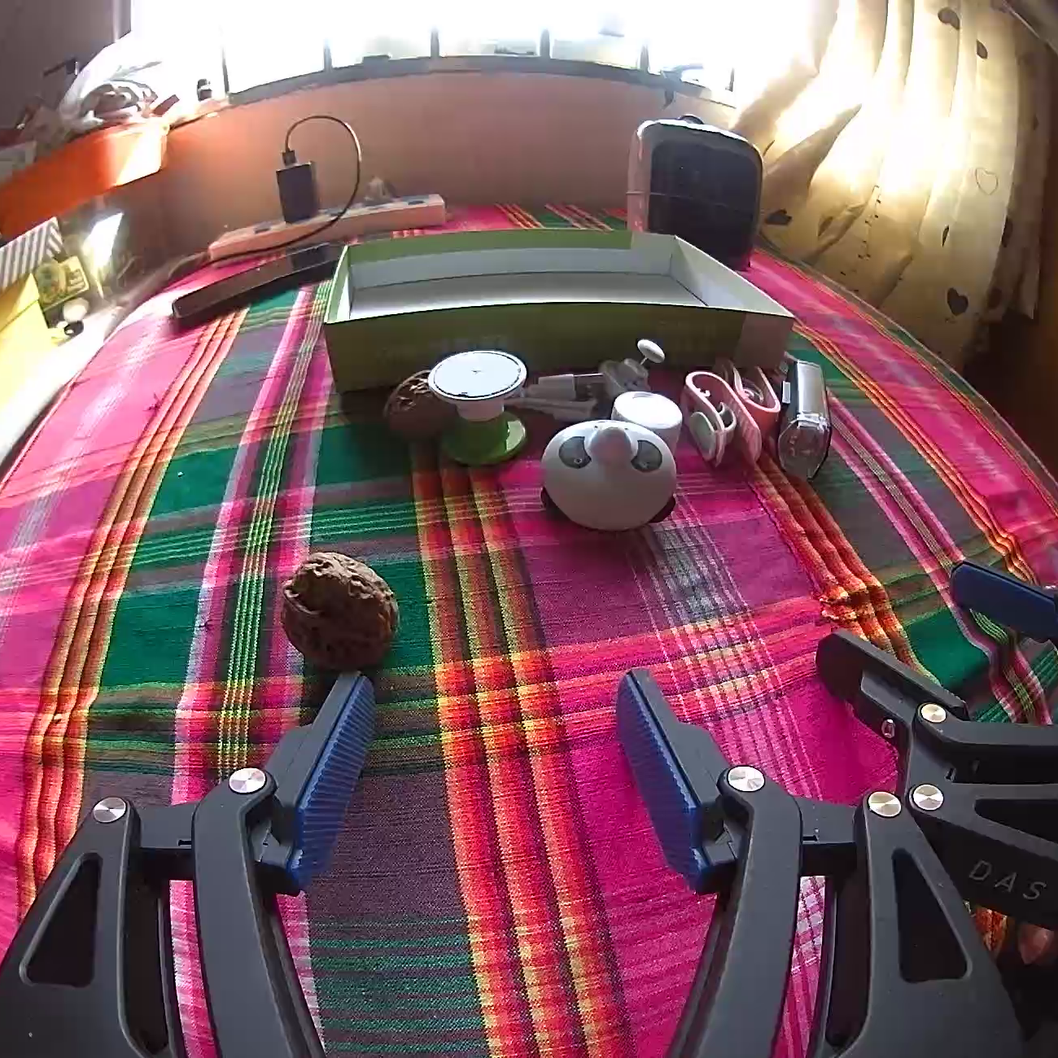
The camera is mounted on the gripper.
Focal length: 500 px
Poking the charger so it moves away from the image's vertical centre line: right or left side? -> right
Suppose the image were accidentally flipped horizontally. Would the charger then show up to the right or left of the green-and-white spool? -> right
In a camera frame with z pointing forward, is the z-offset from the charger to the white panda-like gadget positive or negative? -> negative
